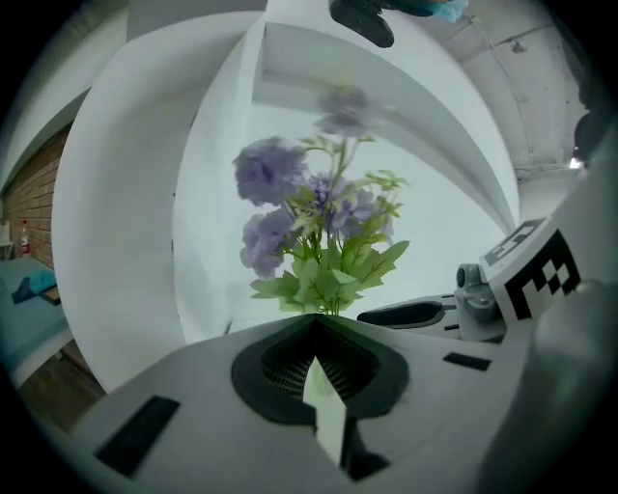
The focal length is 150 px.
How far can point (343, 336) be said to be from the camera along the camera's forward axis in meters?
0.073

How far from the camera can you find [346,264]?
0.452 feet

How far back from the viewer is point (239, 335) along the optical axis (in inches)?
2.85

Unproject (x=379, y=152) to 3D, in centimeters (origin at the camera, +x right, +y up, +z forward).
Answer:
(23.1, 30.8, 40.3)

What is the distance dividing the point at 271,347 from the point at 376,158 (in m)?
0.532

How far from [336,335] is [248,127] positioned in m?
0.476

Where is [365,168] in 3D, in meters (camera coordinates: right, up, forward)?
(0.172, 0.241, 0.402)

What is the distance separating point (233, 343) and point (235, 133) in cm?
45.8

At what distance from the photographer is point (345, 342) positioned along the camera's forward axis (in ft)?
0.230

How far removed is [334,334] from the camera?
0.079 metres

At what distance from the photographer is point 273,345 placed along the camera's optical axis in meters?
0.064

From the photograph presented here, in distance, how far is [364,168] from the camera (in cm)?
40.1

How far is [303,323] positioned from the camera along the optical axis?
0.093m

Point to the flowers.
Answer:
(318,223)
